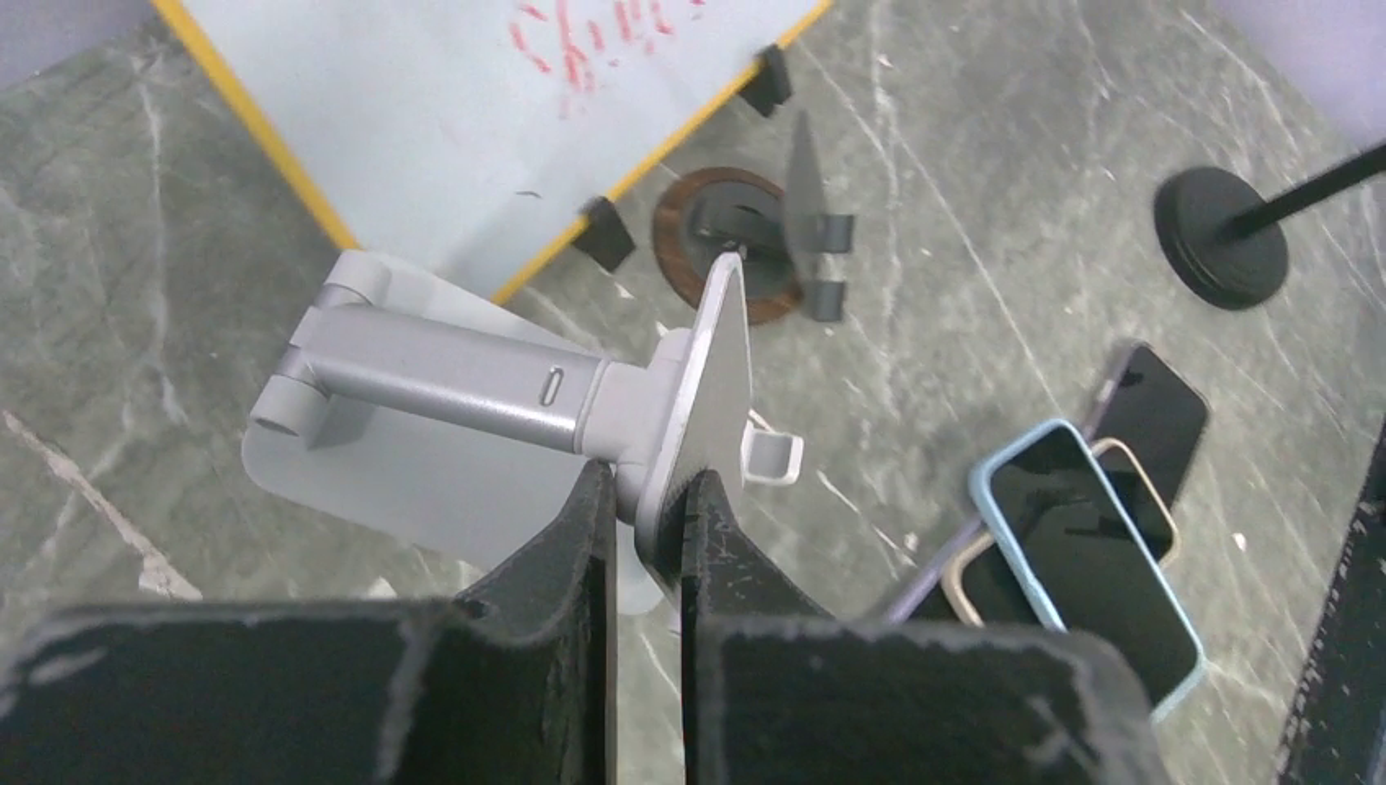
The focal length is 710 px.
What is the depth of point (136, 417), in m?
0.283
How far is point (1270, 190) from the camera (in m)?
0.560
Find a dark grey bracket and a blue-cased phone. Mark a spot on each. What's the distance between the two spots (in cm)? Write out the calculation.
Dark grey bracket: at (603, 241), depth ≈ 34.0 cm
Blue-cased phone: at (1041, 481), depth ≈ 36.3 cm
Gap across the image ≈ 25.2 cm
Depth gap = 36.3 - 34.0 = 2.3 cm
Total distance = sqrt(gap across the image^2 + depth gap^2) = sqrt(25.2^2 + 2.3^2) = 25.3 cm
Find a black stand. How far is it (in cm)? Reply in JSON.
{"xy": [1220, 233], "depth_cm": 49.9}
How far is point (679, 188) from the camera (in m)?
0.387
